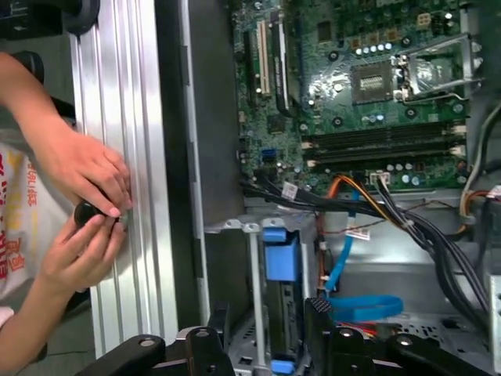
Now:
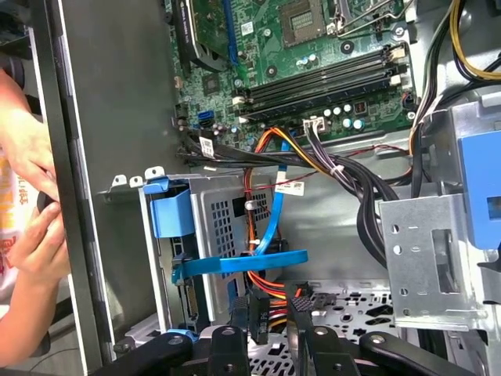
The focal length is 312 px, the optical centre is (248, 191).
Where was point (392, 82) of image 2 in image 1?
[453, 152]
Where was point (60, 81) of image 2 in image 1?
[183, 127]
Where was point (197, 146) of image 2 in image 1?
[276, 187]
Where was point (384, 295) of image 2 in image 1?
[423, 327]
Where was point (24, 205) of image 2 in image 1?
[31, 207]
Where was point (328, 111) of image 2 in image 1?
[391, 166]
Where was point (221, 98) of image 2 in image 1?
[284, 138]
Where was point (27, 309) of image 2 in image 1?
[40, 318]
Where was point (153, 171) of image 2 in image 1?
[272, 222]
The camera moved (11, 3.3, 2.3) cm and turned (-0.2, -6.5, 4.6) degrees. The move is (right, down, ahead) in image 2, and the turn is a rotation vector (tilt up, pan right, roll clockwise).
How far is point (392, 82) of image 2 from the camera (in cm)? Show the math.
Match in image 1: (453, 152)
Lens distortion: small
With the camera's turn undone = (453, 152) rotated by (0.2, 6.5, -4.6) degrees = (504, 128)
Parallax in x = 504 - 392 = 112 px
Pixels from centre = 504 - 248 = 256 px
Depth = (focal length × move right - pixels from centre × move ahead) / parallax = (312 × 11 - 256 × 2.3) / 112 = (3432 - 588.8) / 112 = 2843.2 / 112 = 25.4 cm
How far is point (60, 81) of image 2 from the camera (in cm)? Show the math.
Match in image 1: (183, 127)
Lens distortion: small
With the camera's turn undone = (183, 127) rotated by (0.2, 6.5, -4.6) degrees = (214, 131)
Parallax in x = 214 - 60 = 154 px
Pixels from centre = 214 - 248 = -34 px
Depth = (focal length × move right - pixels from centre × move ahead) / parallax = (312 × 11 - (-34) × 2.3) / 154 = (3432 - (-78.2)) / 154 = 3510.2 / 154 = 22.8 cm
